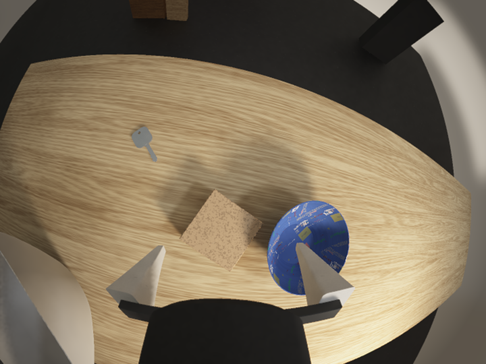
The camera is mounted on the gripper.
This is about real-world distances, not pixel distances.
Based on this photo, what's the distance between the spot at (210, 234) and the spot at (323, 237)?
Around 6.4 inches

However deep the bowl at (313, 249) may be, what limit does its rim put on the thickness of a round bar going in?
Around 4.7 inches

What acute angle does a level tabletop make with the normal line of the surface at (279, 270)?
Around 37°

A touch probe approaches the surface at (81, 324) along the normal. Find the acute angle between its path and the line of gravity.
Around 70°

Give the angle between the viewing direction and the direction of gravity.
Around 15°

